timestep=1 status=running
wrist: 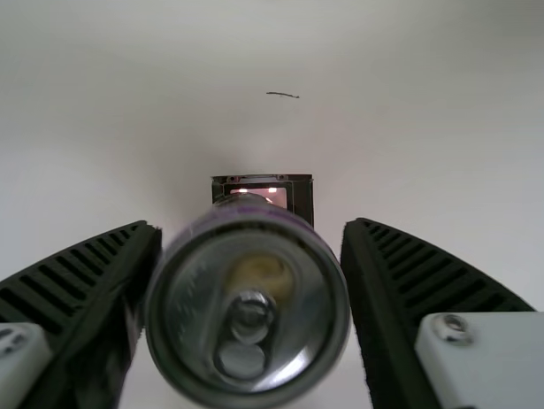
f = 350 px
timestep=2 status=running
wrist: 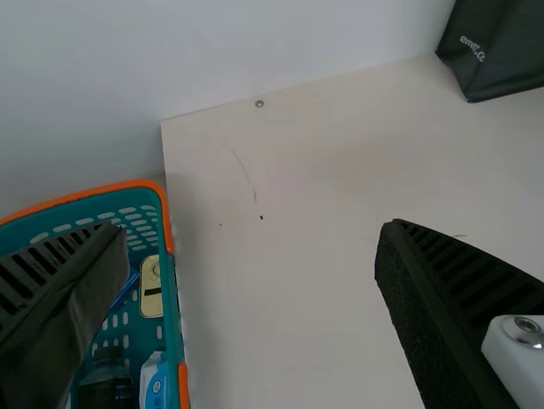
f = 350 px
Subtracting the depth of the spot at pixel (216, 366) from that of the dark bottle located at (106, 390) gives 2.7 in.
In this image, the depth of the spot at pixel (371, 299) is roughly 16.4 in.
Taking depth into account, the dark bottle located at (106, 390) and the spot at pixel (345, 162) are 18.2 in apart.
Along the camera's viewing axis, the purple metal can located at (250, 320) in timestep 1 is 3.6 in out.
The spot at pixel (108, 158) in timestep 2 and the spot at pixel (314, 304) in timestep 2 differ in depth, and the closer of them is the spot at pixel (314, 304) in timestep 2.
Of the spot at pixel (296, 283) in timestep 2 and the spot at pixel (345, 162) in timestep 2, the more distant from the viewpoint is the spot at pixel (345, 162) in timestep 2.
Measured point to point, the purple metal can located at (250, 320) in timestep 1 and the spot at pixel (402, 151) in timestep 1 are 7.9 in apart.
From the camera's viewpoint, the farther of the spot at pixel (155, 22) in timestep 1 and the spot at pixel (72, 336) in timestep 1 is the spot at pixel (155, 22) in timestep 1.
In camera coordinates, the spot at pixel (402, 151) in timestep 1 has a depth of 9.9 in.
